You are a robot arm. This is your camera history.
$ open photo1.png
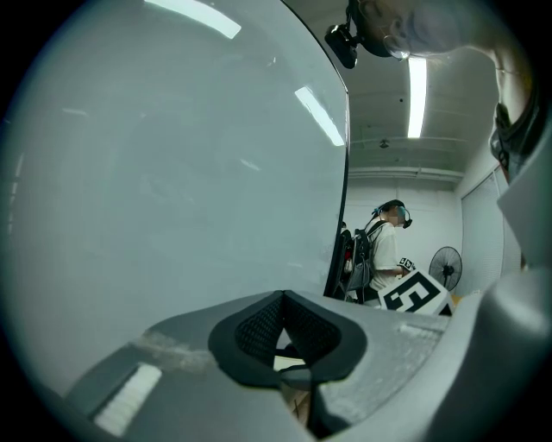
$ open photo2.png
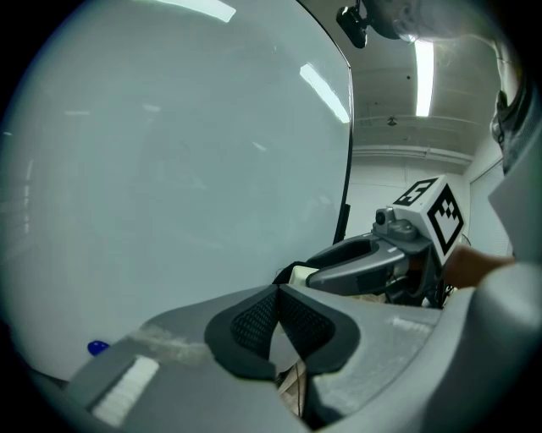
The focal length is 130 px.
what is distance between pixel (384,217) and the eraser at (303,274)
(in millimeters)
around 122 mm
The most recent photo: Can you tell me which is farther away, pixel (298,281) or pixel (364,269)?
pixel (298,281)
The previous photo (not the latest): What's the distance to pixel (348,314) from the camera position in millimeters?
around 61 mm
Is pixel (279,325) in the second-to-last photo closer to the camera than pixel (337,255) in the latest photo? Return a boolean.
true
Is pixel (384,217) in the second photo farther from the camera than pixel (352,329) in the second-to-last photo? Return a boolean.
true
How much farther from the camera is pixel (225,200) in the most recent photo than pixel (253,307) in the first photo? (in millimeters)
72 mm
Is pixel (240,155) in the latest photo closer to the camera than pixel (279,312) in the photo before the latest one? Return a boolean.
false
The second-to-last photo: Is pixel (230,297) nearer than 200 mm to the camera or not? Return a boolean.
true
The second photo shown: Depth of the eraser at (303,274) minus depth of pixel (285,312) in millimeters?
around 51 mm
